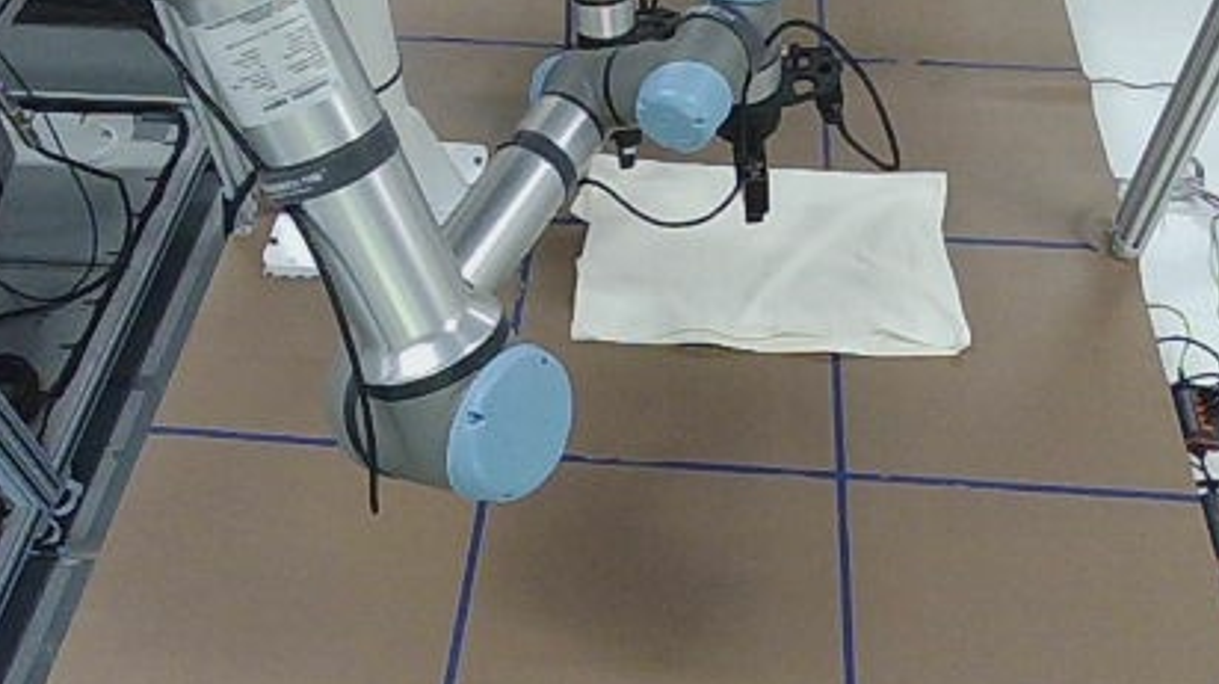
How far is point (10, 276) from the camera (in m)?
2.428
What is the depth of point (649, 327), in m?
1.354
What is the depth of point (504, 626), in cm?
112.2
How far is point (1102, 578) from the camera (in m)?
1.157
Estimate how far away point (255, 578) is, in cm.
115.4
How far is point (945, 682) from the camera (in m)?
1.088
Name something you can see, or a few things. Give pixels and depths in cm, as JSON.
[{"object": "white hook reacher stick", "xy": [1196, 182], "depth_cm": 165.8}]
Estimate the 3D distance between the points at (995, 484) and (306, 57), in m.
0.870
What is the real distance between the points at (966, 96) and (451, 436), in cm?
120.3
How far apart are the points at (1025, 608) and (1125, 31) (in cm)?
129.1
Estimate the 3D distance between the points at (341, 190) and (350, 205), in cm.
1.1
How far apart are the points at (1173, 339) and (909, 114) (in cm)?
49.6
